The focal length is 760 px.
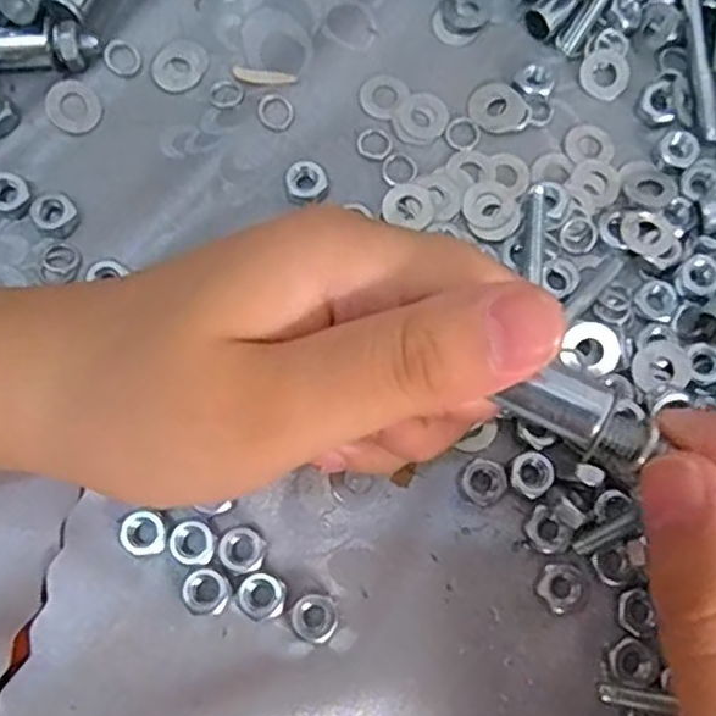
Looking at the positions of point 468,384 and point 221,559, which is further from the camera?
point 221,559

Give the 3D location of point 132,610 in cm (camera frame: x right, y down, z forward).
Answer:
(-6.3, 7.1, 20.7)

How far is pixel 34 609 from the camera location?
0.669 feet

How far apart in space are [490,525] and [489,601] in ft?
0.071

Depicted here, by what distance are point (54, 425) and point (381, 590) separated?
108mm

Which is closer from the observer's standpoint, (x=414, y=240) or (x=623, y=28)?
(x=414, y=240)

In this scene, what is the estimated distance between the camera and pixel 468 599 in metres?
0.213

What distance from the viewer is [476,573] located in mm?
216

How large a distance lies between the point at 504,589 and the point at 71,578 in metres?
0.122

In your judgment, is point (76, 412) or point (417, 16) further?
point (417, 16)

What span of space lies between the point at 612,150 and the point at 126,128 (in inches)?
6.28

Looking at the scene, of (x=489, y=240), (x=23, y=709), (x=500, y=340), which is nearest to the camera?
(x=500, y=340)

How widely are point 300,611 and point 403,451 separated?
71 mm

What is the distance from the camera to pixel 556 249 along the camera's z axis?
0.792ft

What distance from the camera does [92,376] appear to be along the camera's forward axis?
0.471 feet

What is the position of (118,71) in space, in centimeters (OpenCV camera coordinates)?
(-7.9, -9.4, 25.2)

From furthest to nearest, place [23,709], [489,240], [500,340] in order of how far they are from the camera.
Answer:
1. [489,240]
2. [23,709]
3. [500,340]

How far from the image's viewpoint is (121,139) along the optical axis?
247mm

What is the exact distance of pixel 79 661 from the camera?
0.666 feet

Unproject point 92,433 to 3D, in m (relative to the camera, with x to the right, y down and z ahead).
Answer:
(-0.051, 0.015, 0.145)

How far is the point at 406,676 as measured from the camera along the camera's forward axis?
206mm

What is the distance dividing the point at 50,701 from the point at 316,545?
3.26 inches

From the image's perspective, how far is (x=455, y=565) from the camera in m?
0.216
